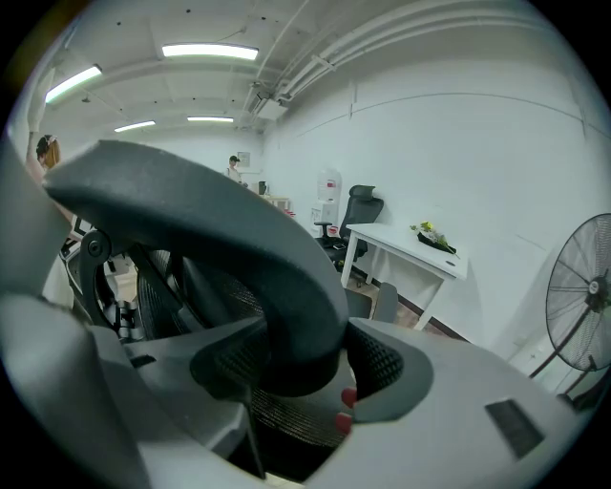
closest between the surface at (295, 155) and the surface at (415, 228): surface at (415, 228)
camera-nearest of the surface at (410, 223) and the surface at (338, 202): surface at (410, 223)
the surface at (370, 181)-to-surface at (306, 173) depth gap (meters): 1.23
